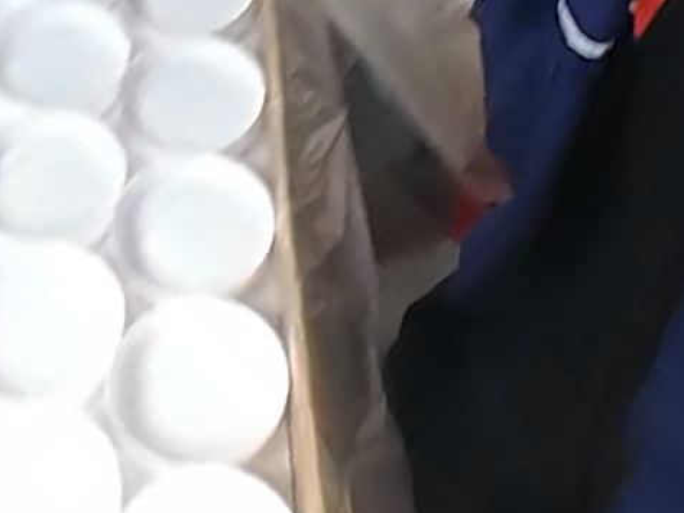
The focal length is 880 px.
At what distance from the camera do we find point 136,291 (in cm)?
40.7

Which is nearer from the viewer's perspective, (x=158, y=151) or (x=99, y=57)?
(x=158, y=151)

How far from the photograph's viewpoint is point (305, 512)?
353 millimetres

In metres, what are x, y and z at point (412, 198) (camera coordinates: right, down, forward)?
(0.098, -0.081, 1.213)

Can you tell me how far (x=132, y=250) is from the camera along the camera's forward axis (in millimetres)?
423

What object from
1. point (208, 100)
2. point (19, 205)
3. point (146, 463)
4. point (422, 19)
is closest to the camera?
point (146, 463)

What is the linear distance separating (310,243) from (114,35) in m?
0.205

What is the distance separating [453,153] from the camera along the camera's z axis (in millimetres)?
857

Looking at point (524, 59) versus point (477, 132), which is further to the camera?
point (477, 132)

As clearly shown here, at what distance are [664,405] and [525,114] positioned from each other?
13.1 centimetres

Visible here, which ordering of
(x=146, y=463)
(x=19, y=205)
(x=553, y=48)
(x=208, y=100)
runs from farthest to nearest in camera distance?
(x=208, y=100) > (x=19, y=205) > (x=146, y=463) > (x=553, y=48)

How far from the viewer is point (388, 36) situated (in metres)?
0.818

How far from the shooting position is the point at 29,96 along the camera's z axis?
0.485m

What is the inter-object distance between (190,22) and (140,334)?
0.650ft

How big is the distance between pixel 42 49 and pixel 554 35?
298mm

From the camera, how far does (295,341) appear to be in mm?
381

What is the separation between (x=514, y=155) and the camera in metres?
0.394

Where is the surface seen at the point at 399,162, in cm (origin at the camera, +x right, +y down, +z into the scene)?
(7.8, -12.8, 118.6)

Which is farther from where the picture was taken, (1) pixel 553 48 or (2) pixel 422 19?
(2) pixel 422 19

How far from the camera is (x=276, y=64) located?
1.484 ft

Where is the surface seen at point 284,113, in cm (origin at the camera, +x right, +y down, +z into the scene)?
(-2.9, -7.2, 43.8)

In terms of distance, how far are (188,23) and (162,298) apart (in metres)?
0.178
